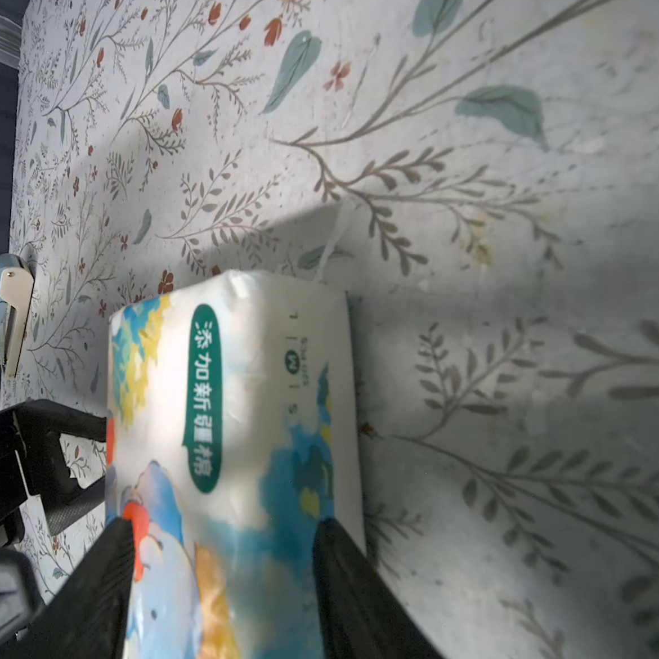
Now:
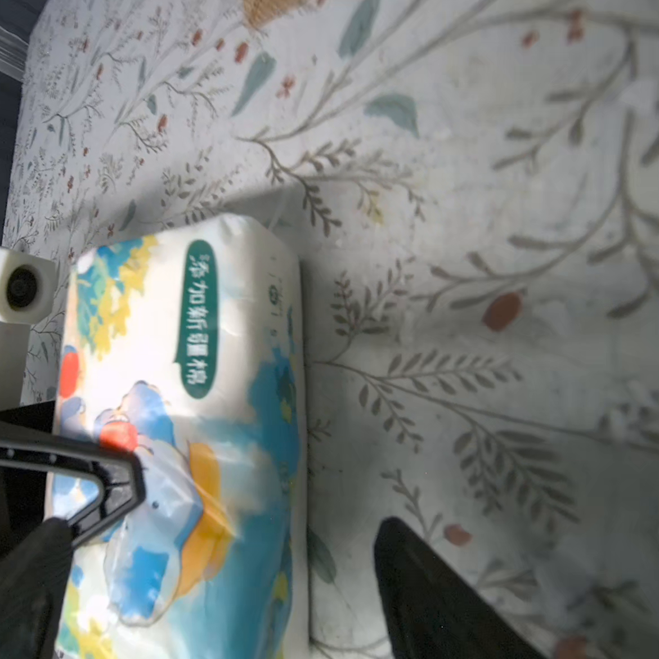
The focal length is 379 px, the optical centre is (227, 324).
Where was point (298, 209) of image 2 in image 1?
[362, 236]
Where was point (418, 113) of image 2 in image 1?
[545, 114]
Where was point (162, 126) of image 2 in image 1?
[178, 123]
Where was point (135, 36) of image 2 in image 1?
[138, 15]
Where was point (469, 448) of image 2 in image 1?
[648, 599]
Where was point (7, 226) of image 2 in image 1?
[13, 228]
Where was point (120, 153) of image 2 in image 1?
[129, 154]
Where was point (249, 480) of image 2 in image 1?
moved
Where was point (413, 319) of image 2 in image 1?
[547, 403]
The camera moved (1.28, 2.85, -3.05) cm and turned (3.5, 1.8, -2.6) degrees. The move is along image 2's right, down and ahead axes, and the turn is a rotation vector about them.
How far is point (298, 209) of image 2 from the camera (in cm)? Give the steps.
In image 1: (362, 236)
Lens distortion: small, but non-square pixels can throw off triangulation
Depth by eye ≈ 16.5 cm
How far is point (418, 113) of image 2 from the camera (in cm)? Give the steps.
In image 1: (545, 114)
Lens distortion: small, but non-square pixels can throw off triangulation
Depth by eye ≈ 13.1 cm
